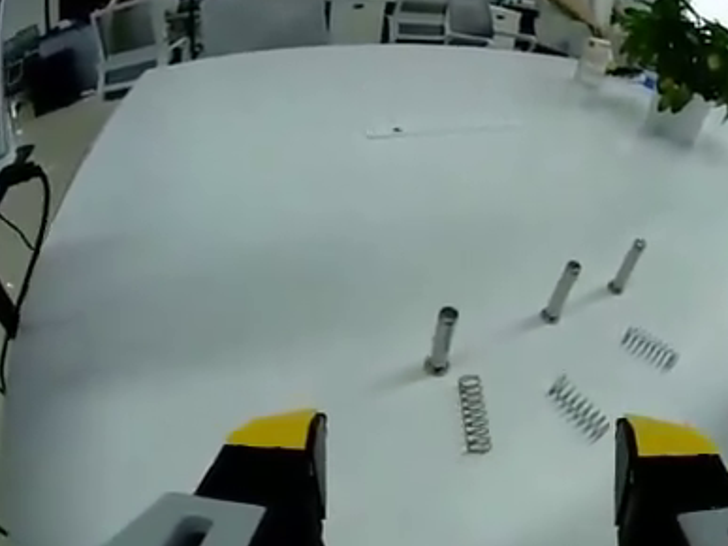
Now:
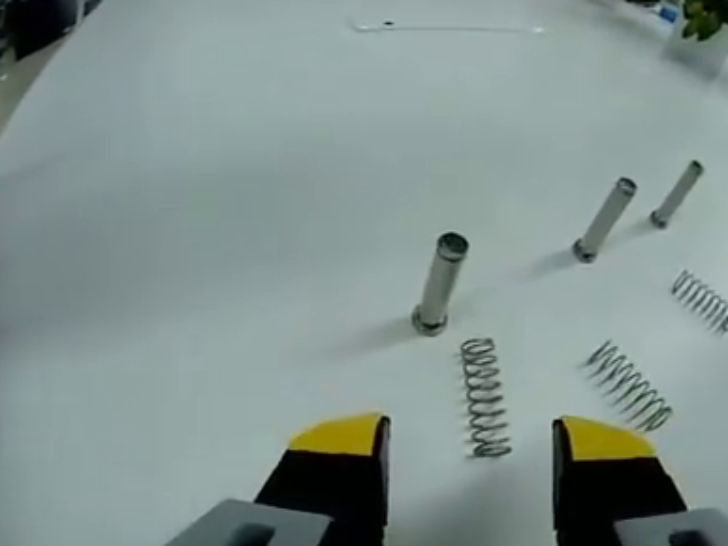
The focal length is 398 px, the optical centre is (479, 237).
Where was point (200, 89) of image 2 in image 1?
[246, 188]
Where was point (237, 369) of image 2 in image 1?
[303, 399]
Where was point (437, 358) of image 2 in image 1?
[441, 391]
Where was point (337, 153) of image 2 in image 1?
[364, 247]
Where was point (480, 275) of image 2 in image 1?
[470, 336]
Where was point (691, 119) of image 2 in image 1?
[660, 192]
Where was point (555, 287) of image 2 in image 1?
[527, 342]
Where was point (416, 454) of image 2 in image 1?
[427, 452]
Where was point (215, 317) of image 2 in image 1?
[284, 364]
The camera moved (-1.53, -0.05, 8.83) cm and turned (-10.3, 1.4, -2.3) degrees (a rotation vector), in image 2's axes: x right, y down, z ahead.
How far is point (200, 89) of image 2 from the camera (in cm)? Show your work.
Match in image 1: (246, 188)
Lens distortion: too large to triangulate
Estimated depth: about 26.7 cm
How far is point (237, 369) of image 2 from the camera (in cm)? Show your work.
Match in image 1: (303, 399)
Lens distortion: too large to triangulate
Estimated depth: about 14.4 cm
